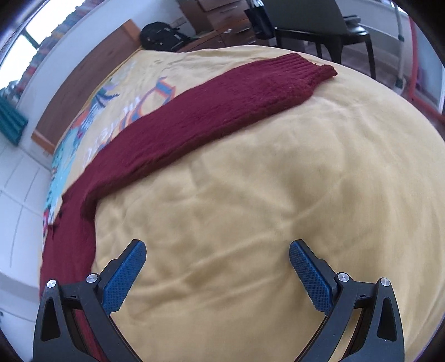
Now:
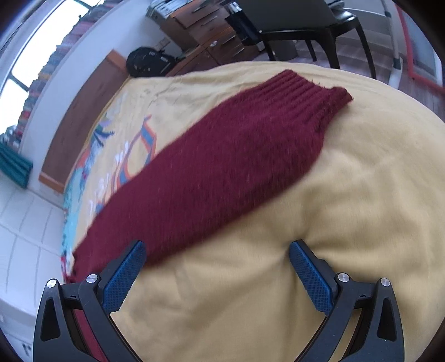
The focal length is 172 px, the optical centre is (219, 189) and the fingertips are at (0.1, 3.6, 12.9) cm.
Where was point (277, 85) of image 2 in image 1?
[284, 60]
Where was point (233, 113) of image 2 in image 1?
[250, 71]
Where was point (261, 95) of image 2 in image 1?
[272, 64]
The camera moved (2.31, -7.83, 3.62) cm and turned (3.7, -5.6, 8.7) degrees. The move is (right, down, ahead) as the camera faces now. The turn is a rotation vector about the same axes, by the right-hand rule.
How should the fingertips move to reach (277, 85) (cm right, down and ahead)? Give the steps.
Same point in image 1: (284, 60)
Lens distortion: too large to triangulate
Depth ≈ 14.8 cm
Right of the camera ≈ 6.0 cm
Down from the camera ≈ -10.8 cm
From the fingertips = (right, down, depth) − fingertips = (6.0, -10.8, 14.8) − (0.1, 3.6, 12.9) = (5.9, -14.4, 1.9) cm
Would closing now pinch that exact spot? no
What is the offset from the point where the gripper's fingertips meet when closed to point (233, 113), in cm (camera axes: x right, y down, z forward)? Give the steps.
Same point in image 1: (250, 71)
Lens distortion: too large to triangulate
Depth ≈ 16.6 cm
Right of the camera ≈ 1.4 cm
Down from the camera ≈ -7.9 cm
From the fingertips = (right, down, depth) − fingertips = (1.4, -7.9, 16.6) − (0.1, 3.6, 12.9) = (1.3, -11.5, 3.7) cm
Would closing now pinch that exact spot? no
